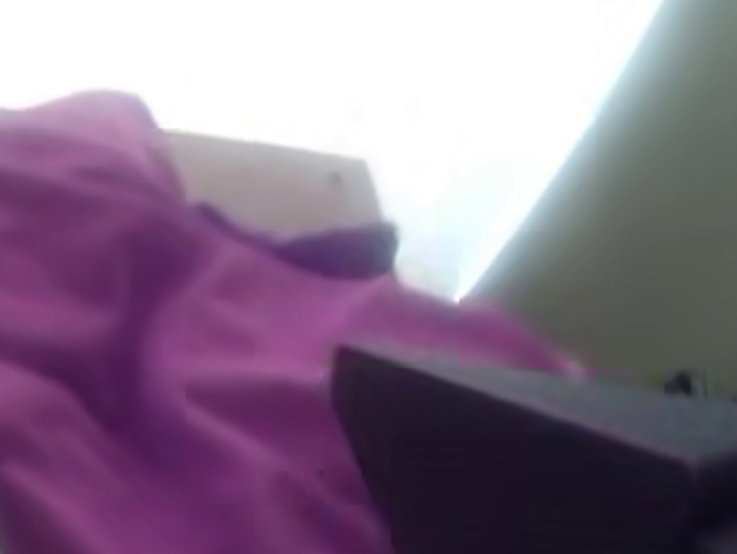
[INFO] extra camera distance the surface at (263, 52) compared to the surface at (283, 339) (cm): 30.8
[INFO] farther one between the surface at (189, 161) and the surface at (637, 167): surface at (637, 167)
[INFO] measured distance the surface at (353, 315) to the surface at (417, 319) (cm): 2.5
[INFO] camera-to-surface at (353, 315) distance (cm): 25.1
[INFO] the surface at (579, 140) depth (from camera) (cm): 70.0
